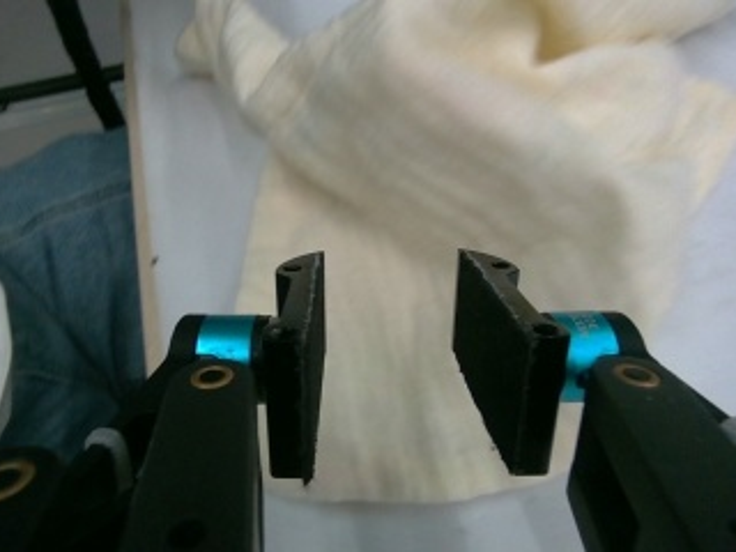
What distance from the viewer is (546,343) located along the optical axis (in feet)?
0.241

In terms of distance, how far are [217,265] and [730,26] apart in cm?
26.6

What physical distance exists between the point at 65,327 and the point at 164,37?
0.599 ft

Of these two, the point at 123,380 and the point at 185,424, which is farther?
the point at 123,380

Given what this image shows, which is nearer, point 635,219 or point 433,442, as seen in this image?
point 433,442

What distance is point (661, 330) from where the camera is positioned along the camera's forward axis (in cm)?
16.4

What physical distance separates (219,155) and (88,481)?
0.609 feet

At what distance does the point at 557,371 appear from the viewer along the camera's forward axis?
2.93 inches

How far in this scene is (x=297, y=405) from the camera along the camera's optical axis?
0.237ft

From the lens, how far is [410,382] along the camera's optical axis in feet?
0.518

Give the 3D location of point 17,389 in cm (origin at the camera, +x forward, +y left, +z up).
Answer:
(25.8, 18.9, -6.2)

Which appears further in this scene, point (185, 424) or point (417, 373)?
point (417, 373)

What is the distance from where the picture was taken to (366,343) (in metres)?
0.166

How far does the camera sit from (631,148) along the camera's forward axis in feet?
0.663

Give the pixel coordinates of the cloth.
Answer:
(474,150)

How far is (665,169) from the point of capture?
0.653 feet

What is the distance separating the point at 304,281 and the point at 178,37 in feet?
0.798

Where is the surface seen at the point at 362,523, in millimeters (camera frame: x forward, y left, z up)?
(137, 2, -68)
